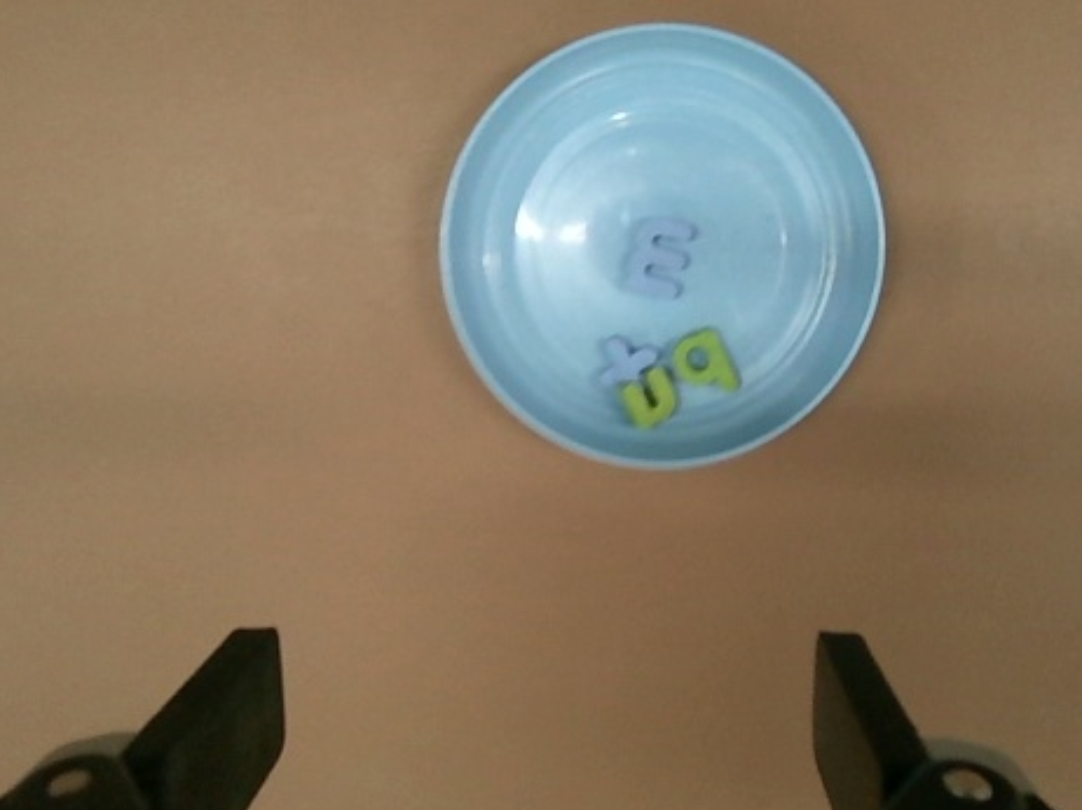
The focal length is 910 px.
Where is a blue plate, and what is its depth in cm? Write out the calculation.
Pixel: (661, 223)
Edges: (441, 246), (884, 246)
Size in the image = 884 - 441 = 443 px
Actual size ≈ 19.9 cm
Depth = focal length * actual size / size in the image = 910 * 19.9 / 443 = 40.9 cm
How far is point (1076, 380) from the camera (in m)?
0.437
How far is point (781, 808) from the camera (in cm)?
46.9
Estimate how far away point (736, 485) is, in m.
0.448
